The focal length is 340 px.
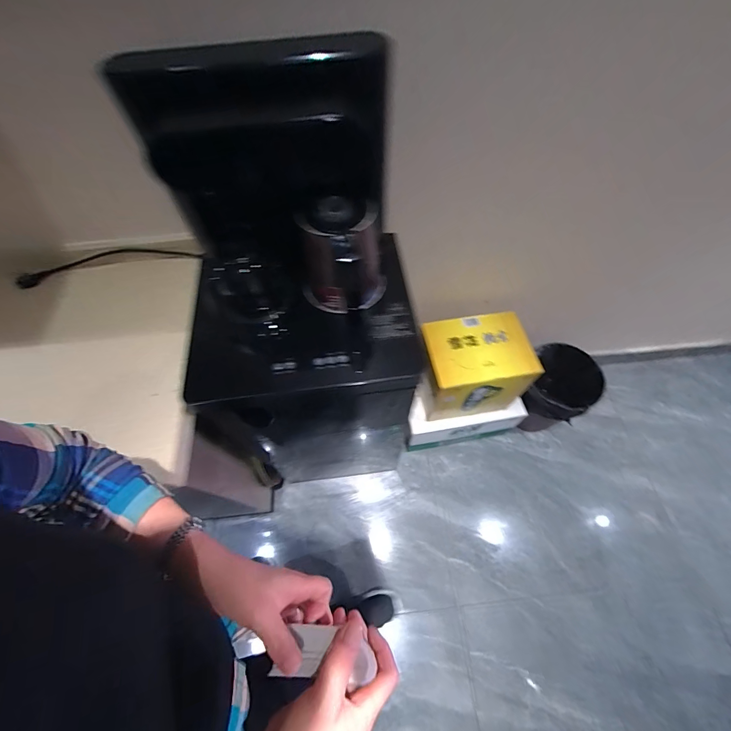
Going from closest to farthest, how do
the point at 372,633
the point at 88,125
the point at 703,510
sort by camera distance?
the point at 372,633
the point at 88,125
the point at 703,510

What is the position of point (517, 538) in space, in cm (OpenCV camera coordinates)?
(52.7, 60.1, 117.3)

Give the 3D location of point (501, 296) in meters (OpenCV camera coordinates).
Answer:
(0.426, -0.215, 1.054)

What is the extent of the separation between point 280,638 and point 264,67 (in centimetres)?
62.5

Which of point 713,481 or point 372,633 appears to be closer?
point 372,633

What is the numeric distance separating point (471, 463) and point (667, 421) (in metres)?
0.837

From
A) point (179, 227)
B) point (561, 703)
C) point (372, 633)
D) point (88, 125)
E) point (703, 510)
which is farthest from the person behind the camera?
point (703, 510)

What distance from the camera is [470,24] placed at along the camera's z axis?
0.440 metres

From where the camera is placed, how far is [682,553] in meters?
1.123

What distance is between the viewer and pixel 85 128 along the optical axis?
507 mm

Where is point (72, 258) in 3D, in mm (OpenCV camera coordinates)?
(-618, -225, 712)

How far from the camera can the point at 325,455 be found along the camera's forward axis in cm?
136.5

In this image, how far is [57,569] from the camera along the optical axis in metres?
0.362

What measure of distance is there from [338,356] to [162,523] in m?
0.346

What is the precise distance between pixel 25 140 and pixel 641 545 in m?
1.867

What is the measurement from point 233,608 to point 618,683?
133.0 cm

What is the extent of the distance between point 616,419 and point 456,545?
2.776 feet

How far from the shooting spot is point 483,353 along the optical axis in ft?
3.086

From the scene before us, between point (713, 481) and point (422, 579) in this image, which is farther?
point (713, 481)

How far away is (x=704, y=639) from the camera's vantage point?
102.5 centimetres

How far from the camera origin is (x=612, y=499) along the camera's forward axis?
4.002ft

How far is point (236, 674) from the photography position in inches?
15.63

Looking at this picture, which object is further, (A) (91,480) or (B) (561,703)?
(B) (561,703)
